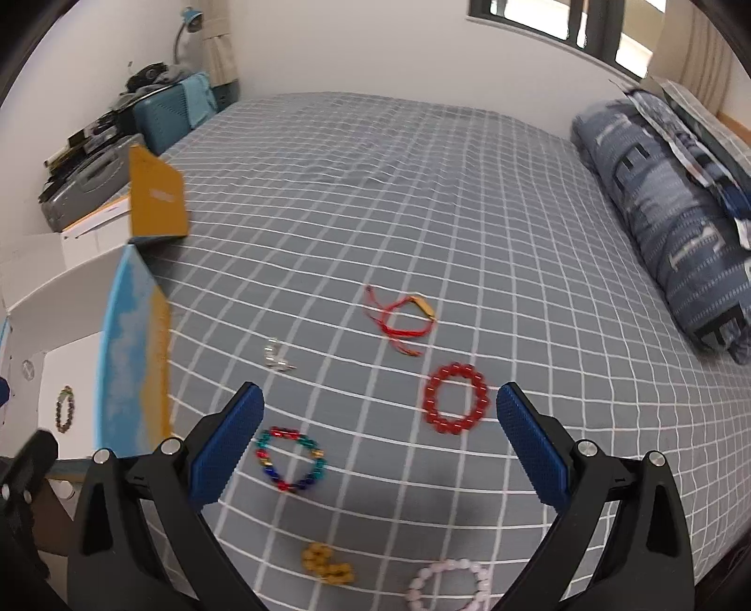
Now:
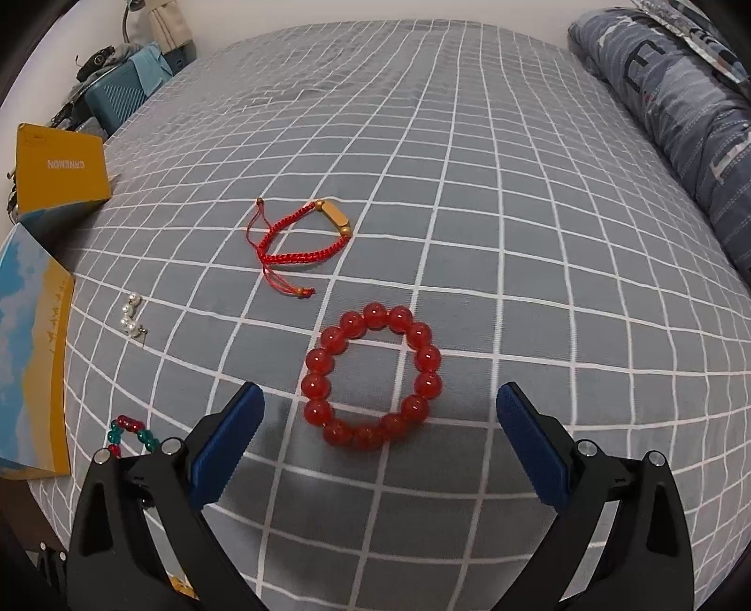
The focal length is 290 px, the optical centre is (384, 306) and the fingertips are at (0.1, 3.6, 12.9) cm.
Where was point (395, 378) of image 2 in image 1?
[465, 399]
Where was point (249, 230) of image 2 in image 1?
[367, 308]
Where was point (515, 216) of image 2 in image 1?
[522, 313]
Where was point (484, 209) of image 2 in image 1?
[505, 309]
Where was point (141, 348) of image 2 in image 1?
[291, 379]
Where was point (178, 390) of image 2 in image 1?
[337, 409]
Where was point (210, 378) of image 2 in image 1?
[360, 400]
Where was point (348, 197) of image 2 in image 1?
[427, 293]
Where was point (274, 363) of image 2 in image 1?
[405, 392]
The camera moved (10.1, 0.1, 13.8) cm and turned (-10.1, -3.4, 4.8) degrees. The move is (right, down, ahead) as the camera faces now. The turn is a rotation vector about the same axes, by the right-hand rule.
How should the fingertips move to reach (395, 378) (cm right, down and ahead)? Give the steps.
Match in image 1: (465, 399)
Lens distortion: too large to triangulate
Estimated depth ≈ 14.3 cm
Right of the camera = (x - centre x) · depth / focal length = (395 - 384) · 14.3 / 290 = 0.5 cm
Down from the camera = (y - centre y) · depth / focal length = (378 - 306) · 14.3 / 290 = 3.6 cm
From the fingertips = (right, down, depth) - fingertips = (0.5, 3.6, 14.3) - (0.1, 3.6, 12.9) = (0.4, 0.0, 1.4) cm
Would closing now pinch that exact spot? maybe
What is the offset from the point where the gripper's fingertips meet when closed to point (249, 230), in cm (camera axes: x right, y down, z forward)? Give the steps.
Match in image 1: (367, 308)
Lens distortion: too large to triangulate
Estimated depth ≈ 20.1 cm
Right of the camera ≈ -10.4 cm
Down from the camera ≈ -5.8 cm
From the fingertips = (right, down, depth) - fingertips = (-10.4, -5.8, 20.1) - (0.1, 3.6, 12.9) = (-10.5, -9.4, 7.2) cm
Would closing now pinch that exact spot? no
